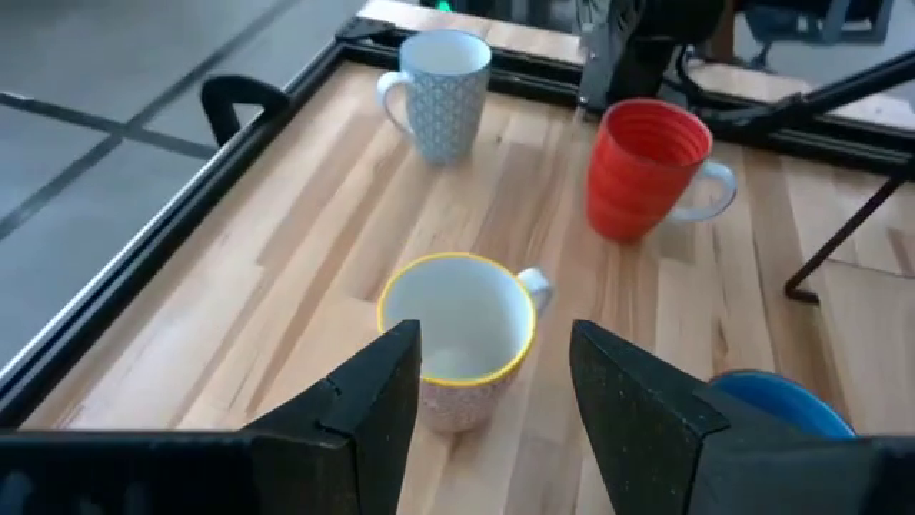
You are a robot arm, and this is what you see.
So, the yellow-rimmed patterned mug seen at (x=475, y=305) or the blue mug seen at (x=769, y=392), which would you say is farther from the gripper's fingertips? The blue mug
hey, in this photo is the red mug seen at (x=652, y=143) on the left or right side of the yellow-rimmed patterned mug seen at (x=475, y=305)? Right
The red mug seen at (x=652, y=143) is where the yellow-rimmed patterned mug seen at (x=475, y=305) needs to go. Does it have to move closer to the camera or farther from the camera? Farther
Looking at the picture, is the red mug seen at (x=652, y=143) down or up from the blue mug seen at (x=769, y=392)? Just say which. Up
